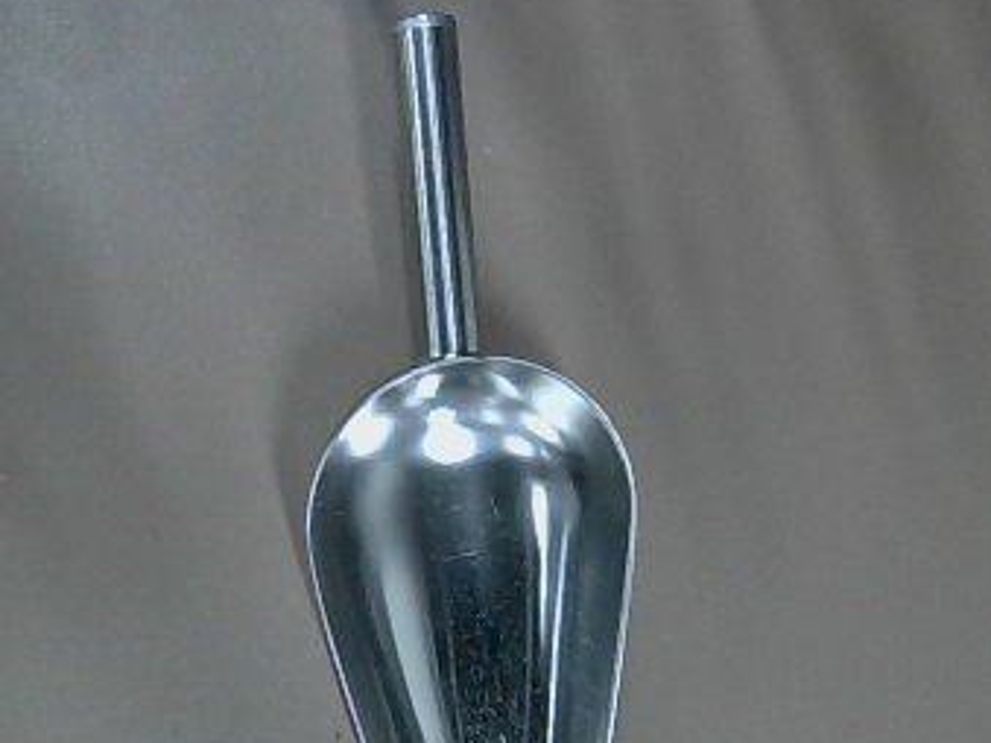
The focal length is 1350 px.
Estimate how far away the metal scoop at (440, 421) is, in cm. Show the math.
True size ≈ 7.3 cm
Edge pixels: (349, 421), (606, 421)
Size in pixels = 606 - 349 = 257 px
Depth = focal length · true size / size in pixels = 1350 · 7.3 / 257 = 38.3 cm
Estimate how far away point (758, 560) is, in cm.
43.9
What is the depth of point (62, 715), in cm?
41.3
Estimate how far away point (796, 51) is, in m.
0.441
